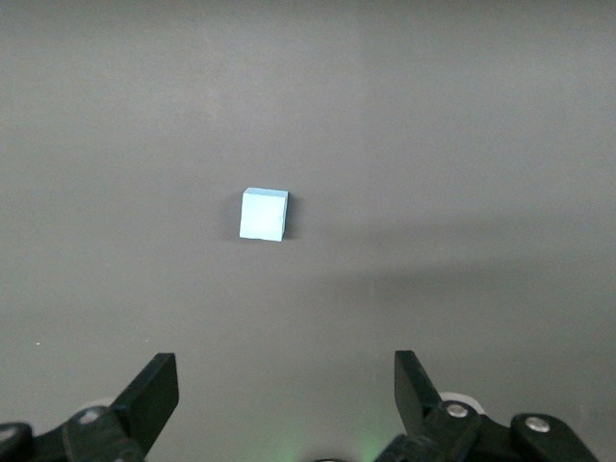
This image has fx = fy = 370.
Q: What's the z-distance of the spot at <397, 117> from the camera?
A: 53.3 cm.
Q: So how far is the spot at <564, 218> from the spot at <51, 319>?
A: 83.7 cm.
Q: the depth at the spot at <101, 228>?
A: 57.9 cm.
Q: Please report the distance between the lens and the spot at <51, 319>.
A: 61.6 cm.
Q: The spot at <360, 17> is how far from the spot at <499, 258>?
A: 40.9 cm.
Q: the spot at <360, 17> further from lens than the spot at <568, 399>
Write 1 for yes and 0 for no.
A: 0
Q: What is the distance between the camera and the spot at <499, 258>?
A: 57.9 cm.
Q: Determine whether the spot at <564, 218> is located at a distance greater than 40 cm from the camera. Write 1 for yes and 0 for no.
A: 1
